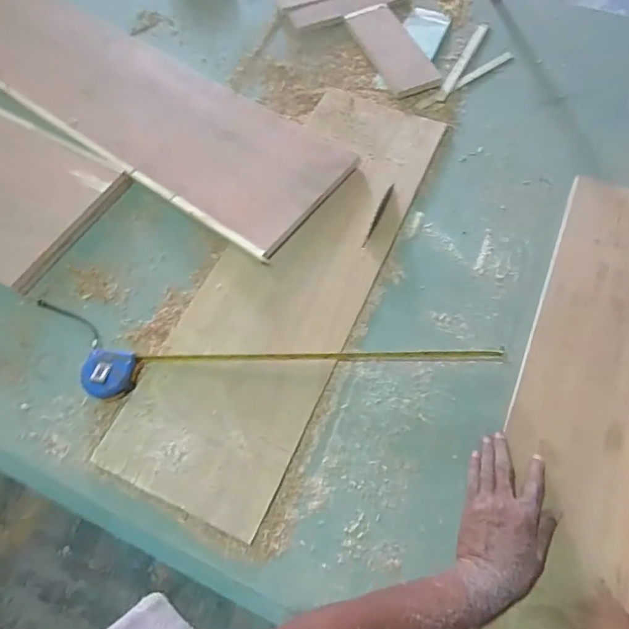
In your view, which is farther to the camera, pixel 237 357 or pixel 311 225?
pixel 311 225

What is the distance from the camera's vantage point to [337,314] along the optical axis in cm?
69.8

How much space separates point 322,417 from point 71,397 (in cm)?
34.1

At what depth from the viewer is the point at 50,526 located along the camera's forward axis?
1409 millimetres

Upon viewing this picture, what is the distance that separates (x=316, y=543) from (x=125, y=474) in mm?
251

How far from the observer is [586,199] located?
30.88 inches

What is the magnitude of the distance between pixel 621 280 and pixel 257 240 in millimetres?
538

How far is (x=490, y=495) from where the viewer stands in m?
0.547

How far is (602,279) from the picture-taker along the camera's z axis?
709 mm

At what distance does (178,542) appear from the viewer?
1.868ft

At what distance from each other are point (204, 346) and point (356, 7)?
0.818 m

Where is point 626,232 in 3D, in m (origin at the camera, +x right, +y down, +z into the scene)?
(0.483, -0.128, 0.754)

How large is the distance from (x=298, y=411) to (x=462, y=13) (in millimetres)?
925

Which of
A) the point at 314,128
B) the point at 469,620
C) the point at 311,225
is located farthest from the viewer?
the point at 314,128

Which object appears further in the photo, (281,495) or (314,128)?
(314,128)

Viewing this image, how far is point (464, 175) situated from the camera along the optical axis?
826mm

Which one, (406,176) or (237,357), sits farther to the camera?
(406,176)

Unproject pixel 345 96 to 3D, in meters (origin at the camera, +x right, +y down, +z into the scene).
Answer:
(0.059, -0.410, 0.917)

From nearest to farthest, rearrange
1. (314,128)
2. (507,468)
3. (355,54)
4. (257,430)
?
1. (507,468)
2. (257,430)
3. (314,128)
4. (355,54)

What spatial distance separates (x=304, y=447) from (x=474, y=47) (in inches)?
33.89

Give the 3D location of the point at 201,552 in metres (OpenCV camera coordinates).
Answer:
(-0.131, 0.276, 0.564)

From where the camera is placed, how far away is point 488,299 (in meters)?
0.710

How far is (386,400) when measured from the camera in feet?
2.117
